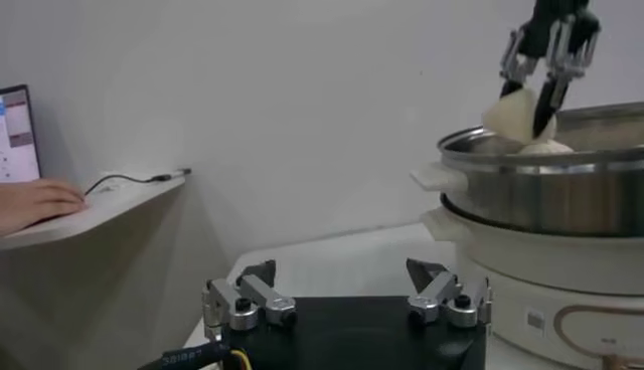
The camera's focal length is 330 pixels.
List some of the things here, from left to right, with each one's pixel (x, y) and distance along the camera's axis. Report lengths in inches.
- laptop: [19, 162], 27.3 in
- white electric steamer pot: [558, 239], 11.0 in

